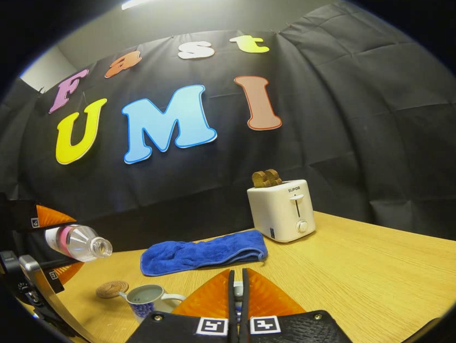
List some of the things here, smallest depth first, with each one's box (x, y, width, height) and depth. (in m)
- blue and white mug: [123, 284, 63, 40], 0.177 m
- round cork lid: [96, 280, 33, 19], 0.268 m
- white toaster: [247, 179, 68, 64], 0.422 m
- blue towel: [140, 230, 127, 47], 0.432 m
- colorful letter: [122, 85, 95, 79], 0.639 m
- colorful letter: [234, 76, 48, 55], 0.699 m

